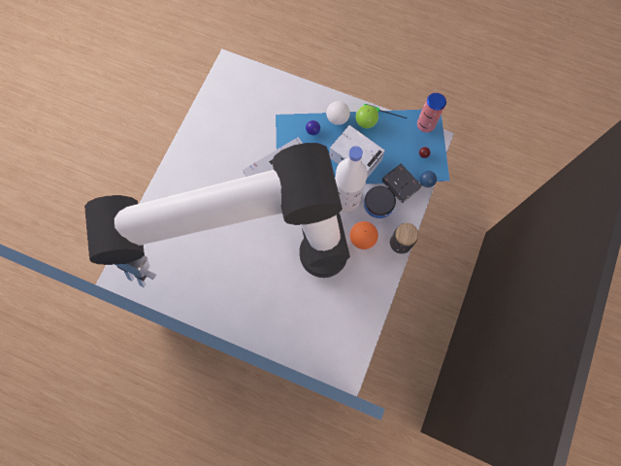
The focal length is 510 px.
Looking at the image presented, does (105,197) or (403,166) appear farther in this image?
(403,166)

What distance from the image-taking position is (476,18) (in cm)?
234.8

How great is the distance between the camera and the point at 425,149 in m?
1.414

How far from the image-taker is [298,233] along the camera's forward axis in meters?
1.380

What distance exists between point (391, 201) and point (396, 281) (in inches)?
8.45

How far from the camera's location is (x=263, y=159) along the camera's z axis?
1.419 meters

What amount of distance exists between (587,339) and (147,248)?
1.057m

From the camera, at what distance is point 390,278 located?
1.346 meters

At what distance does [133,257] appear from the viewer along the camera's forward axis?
98.6cm

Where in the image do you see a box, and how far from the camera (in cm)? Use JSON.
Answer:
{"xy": [352, 139], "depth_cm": 138.3}

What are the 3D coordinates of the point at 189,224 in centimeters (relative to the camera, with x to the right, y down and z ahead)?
(-21.3, -1.5, 89.4)

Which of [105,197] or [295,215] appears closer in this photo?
[295,215]

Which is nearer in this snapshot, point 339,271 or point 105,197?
point 105,197

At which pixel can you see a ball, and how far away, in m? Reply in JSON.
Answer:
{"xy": [428, 179], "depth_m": 1.375}

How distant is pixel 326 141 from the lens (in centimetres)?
145.6

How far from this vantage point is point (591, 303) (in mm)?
966

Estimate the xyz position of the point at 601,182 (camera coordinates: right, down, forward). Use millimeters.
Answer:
(655, -115, 1139)

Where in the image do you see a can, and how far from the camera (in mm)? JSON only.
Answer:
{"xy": [379, 202], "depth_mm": 1368}

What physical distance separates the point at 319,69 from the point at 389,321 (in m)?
1.153

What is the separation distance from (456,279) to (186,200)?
4.570ft
